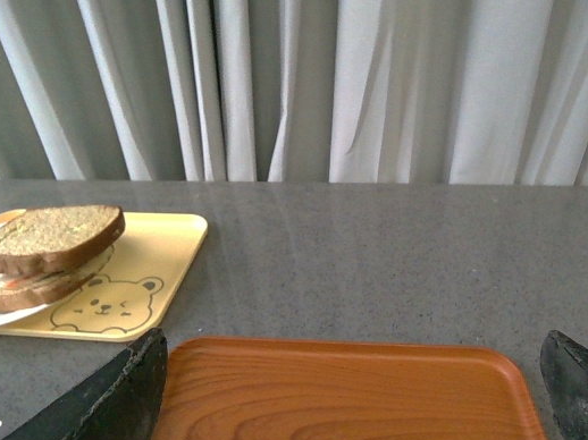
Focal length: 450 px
Measured from the fingertips, the wood-grain tray at column 269, row 423 is 280 millimetres away.
